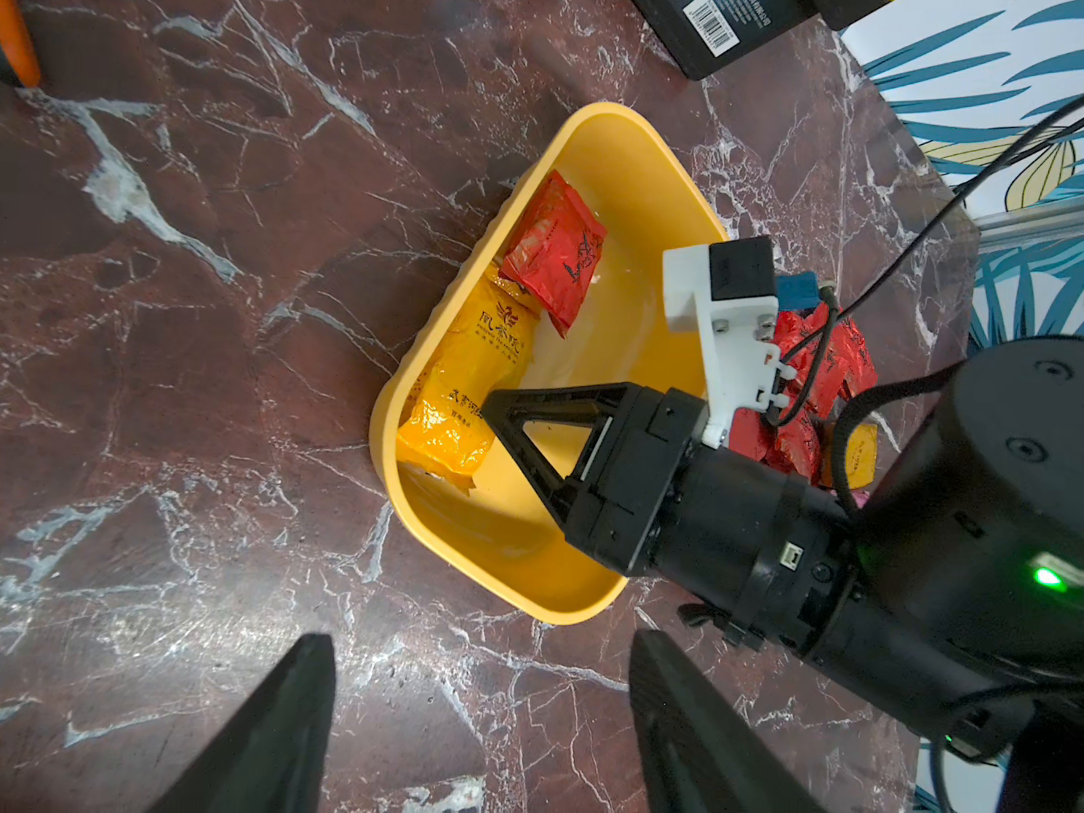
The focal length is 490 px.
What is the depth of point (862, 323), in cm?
52.3
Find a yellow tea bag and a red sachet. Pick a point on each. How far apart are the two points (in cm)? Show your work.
Yellow tea bag: at (479, 359), depth ~ 25.7 cm
Red sachet: at (557, 250), depth ~ 28.2 cm
Offset across the image ~ 7.5 cm
Depth offset = 28.2 - 25.7 = 2.5 cm
Total distance = sqrt(offset across the image**2 + depth offset**2) = sqrt(7.5**2 + 2.5**2) = 7.9 cm
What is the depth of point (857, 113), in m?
0.524
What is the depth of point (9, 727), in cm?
19.2
